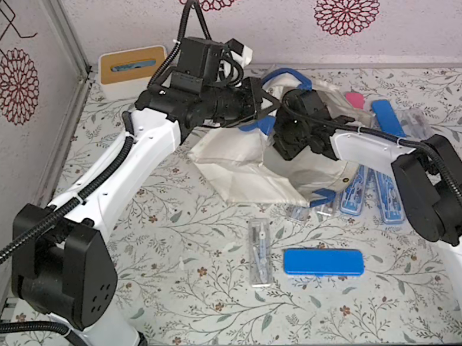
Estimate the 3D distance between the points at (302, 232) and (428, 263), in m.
0.262
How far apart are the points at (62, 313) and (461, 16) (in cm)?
111.1
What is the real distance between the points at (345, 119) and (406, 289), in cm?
36.1
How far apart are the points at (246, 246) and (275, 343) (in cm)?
18.9
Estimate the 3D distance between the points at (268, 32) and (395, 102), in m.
0.390
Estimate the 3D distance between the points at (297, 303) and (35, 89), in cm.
77.3
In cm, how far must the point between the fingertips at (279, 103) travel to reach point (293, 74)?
8.1
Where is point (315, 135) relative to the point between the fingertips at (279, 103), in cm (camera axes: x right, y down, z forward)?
6.9, 6.0, 1.1
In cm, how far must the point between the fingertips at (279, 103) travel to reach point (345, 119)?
12.7
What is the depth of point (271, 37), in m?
1.216
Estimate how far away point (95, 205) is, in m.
0.469
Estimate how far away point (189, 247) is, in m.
0.915
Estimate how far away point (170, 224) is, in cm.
94.8
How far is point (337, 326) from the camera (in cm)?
81.3
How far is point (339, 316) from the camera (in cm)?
82.5
